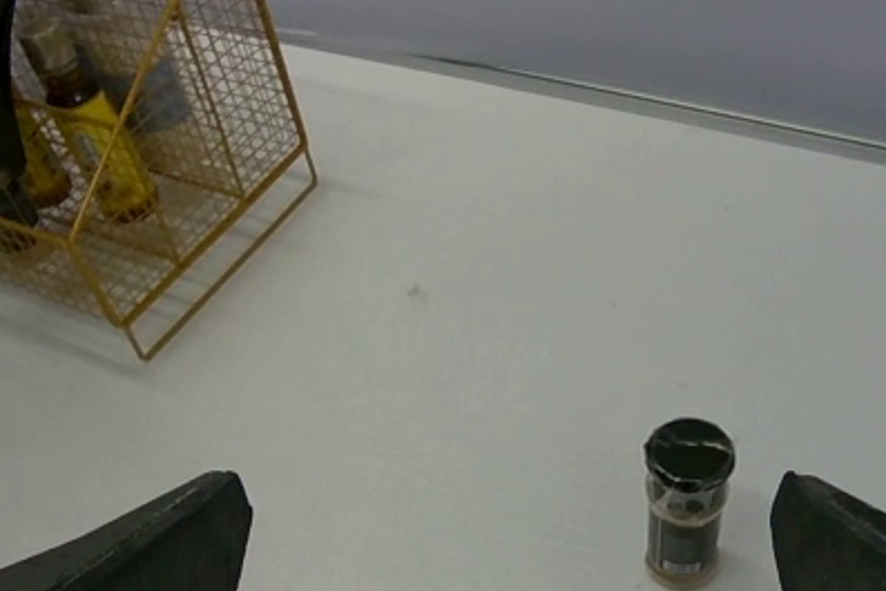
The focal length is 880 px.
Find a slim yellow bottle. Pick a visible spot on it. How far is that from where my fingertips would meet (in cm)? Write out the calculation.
Where the fingertips would meet: pixel (503, 490), depth ≈ 14.9 cm
Slim yellow bottle: pixel (88, 119), depth ≈ 56.6 cm
Ahead = object depth - fingertip depth = 56.6 - 14.9 = 41.7 cm
Right of the fingertips ≈ -26.9 cm
Down from the fingertips ≈ -18.2 cm
Straight-line distance = √(ahead² + right² + down²) = √(41.7² + (-26.9)² + (-18.2)²) = 52.9 cm
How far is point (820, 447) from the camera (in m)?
0.52
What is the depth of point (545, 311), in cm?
61.2
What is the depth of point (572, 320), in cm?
60.5
